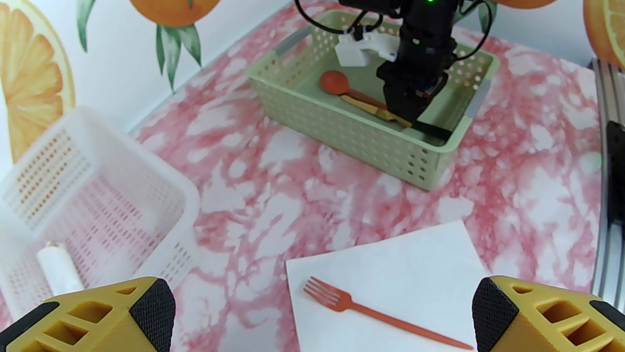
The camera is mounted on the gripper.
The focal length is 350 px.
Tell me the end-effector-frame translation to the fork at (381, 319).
right: 0.067 metres / down: 0.207 metres / forward: 0.114 metres
